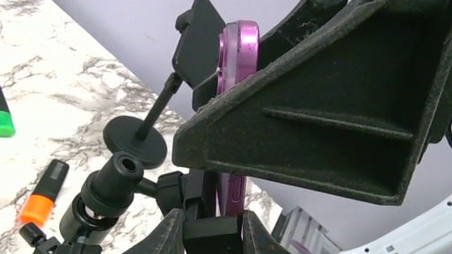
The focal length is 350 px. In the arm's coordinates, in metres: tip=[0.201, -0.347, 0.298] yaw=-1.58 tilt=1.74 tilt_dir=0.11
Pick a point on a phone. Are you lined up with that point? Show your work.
Phone: pixel (239, 38)
Spot straight below the gripper: (214, 218)
Error right in the image ≈ -0.031 m, ignoring height (the point only appears right of the landing spot because of the viewpoint)
Error up in the image ≈ 0.018 m
Image right, in the arm's axes = (cos(yaw), sin(yaw)) = (cos(-1.58), sin(-1.58)) = (-0.009, -1.000)
Image up, in the arm's axes = (-sin(yaw), cos(yaw)) = (1.000, -0.009)
Move = error right · image right + error up · image up = -0.031 · (-0.009, -1.000) + 0.018 · (1.000, -0.009) = (0.018, 0.031) m
Goal = tip + move = (0.201, -0.347) + (0.018, 0.031) = (0.219, -0.316) m
Distance to move = √(0.018² + 0.031²) = 0.036 m
Lined up (within 0.02 m)? 0.036 ≥ 0.02, so no
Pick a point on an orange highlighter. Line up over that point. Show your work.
Orange highlighter: pixel (36, 212)
Spot straight below the gripper: (214, 218)
Error right in the image ≈ -0.084 m
Error up in the image ≈ 0.176 m
Image right, in the arm's axes = (cos(yaw), sin(yaw)) = (cos(-1.58), sin(-1.58)) = (-0.009, -1.000)
Image up, in the arm's axes = (-sin(yaw), cos(yaw)) = (1.000, -0.009)
Move = error right · image right + error up · image up = -0.084 · (-0.009, -1.000) + 0.176 · (1.000, -0.009) = (0.177, 0.082) m
Goal = tip + move = (0.201, -0.347) + (0.177, 0.082) = (0.378, -0.265) m
Distance to move = √(0.177² + 0.082²) = 0.195 m
Lined up before the move (within 0.02 m)? 0.195 ≥ 0.02, so no
